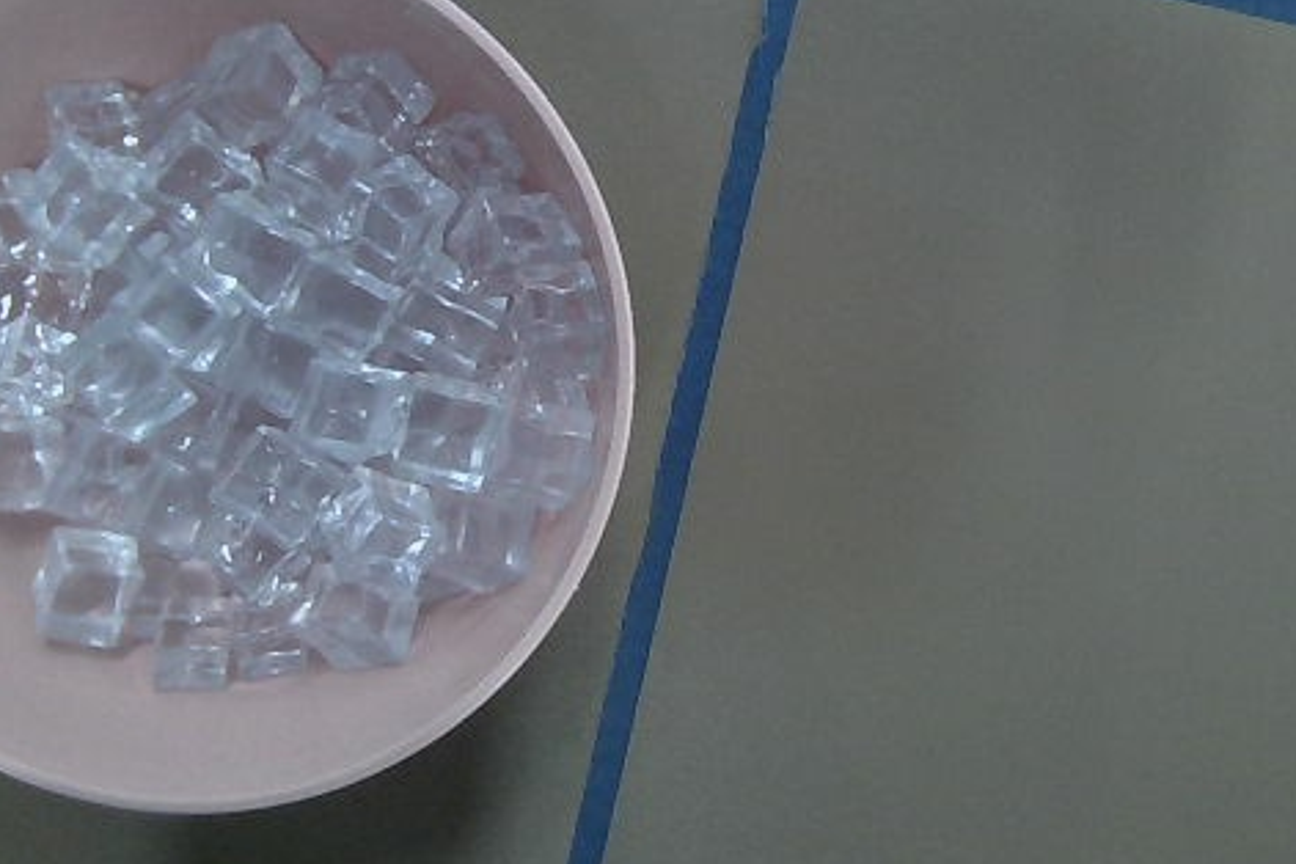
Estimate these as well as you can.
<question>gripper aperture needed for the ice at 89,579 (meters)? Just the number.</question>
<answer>0.025</answer>
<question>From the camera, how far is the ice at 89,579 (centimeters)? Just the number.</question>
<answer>33.5</answer>
